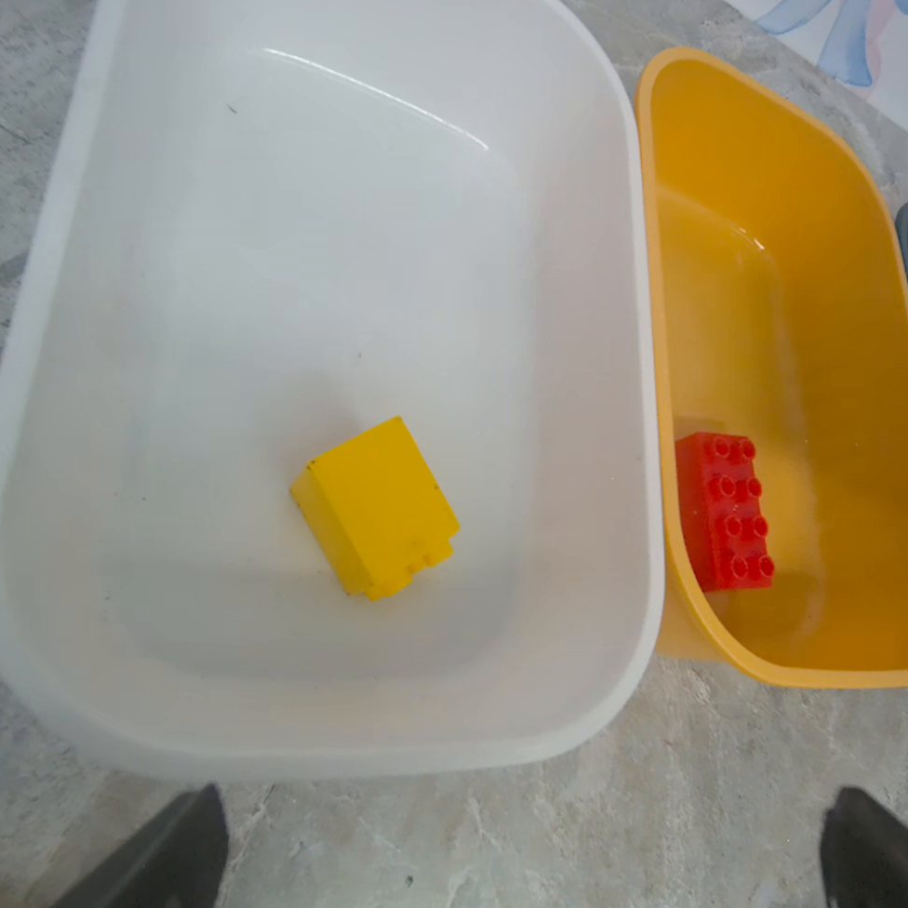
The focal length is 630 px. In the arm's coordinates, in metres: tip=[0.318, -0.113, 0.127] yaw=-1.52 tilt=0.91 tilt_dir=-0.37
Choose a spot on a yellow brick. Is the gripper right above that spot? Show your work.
Yellow brick: pixel (380, 512)
Where the gripper would land: (407, 789)
Gap right in the image ≈ -0.002 m
Gap up in the image ≈ 0.066 m
Image right, in the arm's axes = (cos(yaw), sin(yaw)) = (cos(-1.52), sin(-1.52)) = (0.051, -0.999)
Image up, in the arm's axes = (-sin(yaw), cos(yaw)) = (0.999, 0.051)
Move = gap right × image right + gap up × image up = -0.002 × (0.051, -0.999) + 0.066 × (0.999, 0.051) = (0.066, 0.005) m
Target = tip + move = (0.318, -0.113) + (0.066, 0.005) = (0.384, -0.108) m
Distance to move = √(0.066² + 0.005²) = 0.066 m
Lined up (within 0.02 m)? 0.066 ≥ 0.02, so no
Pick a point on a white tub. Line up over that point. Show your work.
White tub: pixel (12, 490)
Where the gripper would land: (407, 789)
Gap right in the image ≈ -0.080 m
Gap up in the image ≈ 0.053 m
Image right, in the arm's axes = (cos(yaw), sin(yaw)) = (cos(-1.52), sin(-1.52)) = (0.051, -0.999)
Image up, in the arm's axes = (-sin(yaw), cos(yaw)) = (0.999, 0.051)
Move = gap right × image right + gap up × image up = -0.080 × (0.051, -0.999) + 0.053 × (0.999, 0.051) = (0.049, 0.083) m
Target = tip + move = (0.318, -0.113) + (0.049, 0.083) = (0.367, -0.030) m
Distance to move = √(0.049² + 0.083²) = 0.096 m
Lined up already (within 0.02 m)? 0.096 ≥ 0.02, so no
